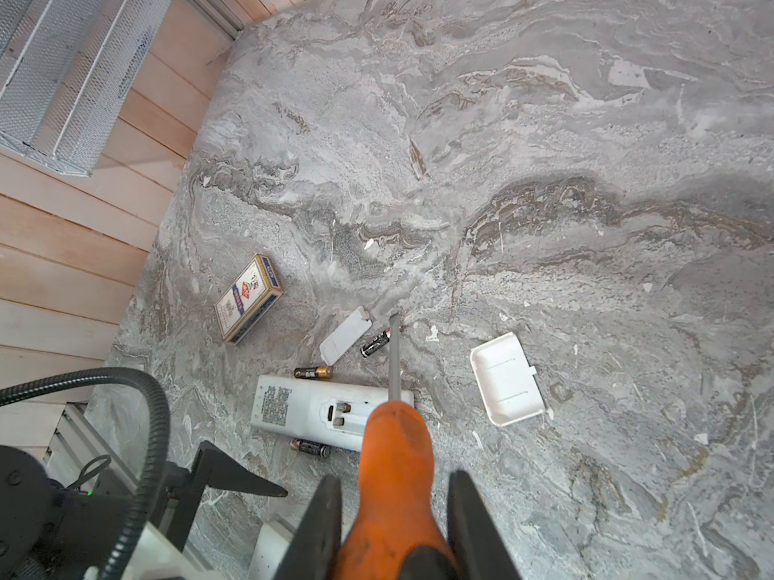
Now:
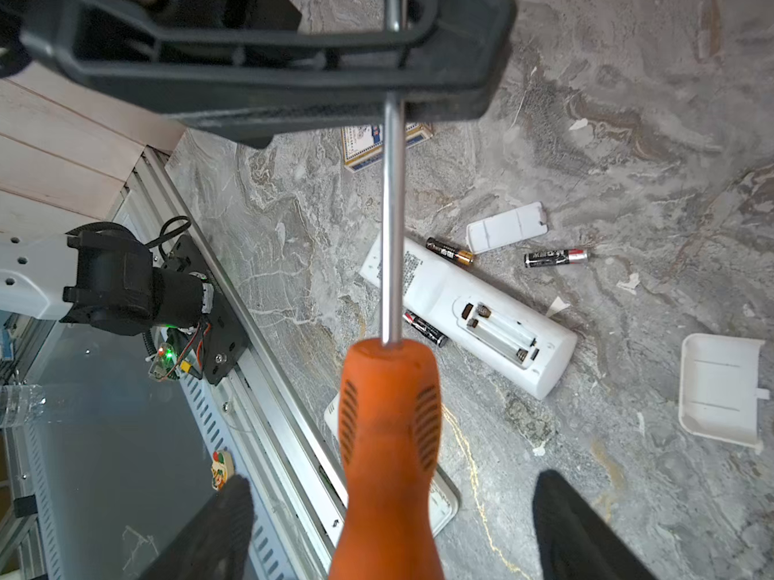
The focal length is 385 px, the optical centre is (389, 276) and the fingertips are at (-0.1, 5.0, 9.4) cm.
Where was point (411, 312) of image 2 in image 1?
[295, 438]
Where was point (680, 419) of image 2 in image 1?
[492, 419]
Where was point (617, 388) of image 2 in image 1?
[453, 419]
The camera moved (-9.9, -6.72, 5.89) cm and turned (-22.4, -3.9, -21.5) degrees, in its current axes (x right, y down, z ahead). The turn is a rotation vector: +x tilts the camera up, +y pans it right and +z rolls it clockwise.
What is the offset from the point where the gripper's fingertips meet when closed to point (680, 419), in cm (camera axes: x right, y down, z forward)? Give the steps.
Match in image 1: (492, 419)
Lens distortion: small
Corrected for the turn = (492, 419) rotated by (22.4, 3.9, 21.5) degrees = (482, 297)
Shift in x = 482 - 680 = -198 px
Pixels from centre = 482 - 389 = 93 px
Depth = (focal length * move right - pixels from centre * move ahead) / shift = (385 * (-9.9) - 93 * 5.89) / (-198) = (-3811.5 - 547.77) / (-198) = -4359.27 / (-198) = 22.0 cm
Right of the camera: about 16.7 cm
Down from the camera: about 7.6 cm
From the fingertips = (right, down, depth) - fingertips = (16.7, 7.6, 22.0) - (-0.1, 5.0, 9.4) = (16.8, 2.6, 12.6) cm
Between the fingers? no
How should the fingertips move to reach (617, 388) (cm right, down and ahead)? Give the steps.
Match in image 1: (453, 419)
Lens distortion: small
Corrected for the turn = (453, 419) rotated by (22.4, 3.9, 21.5) degrees = (448, 283)
Shift in x = 448 - 617 = -169 px
Pixels from centre = 448 - 389 = 59 px
Depth = (focal length * move right - pixels from centre * move ahead) / shift = (385 * (-9.9) - 59 * 5.89) / (-169) = (-3811.5 - 347.51) / (-169) = -4159.01 / (-169) = 24.6 cm
Right of the camera: about 14.6 cm
Down from the camera: about 6.7 cm
From the fingertips = (right, down, depth) - fingertips = (14.6, 6.7, 24.6) - (-0.1, 5.0, 9.4) = (14.7, 1.7, 15.2) cm
Between the fingers? no
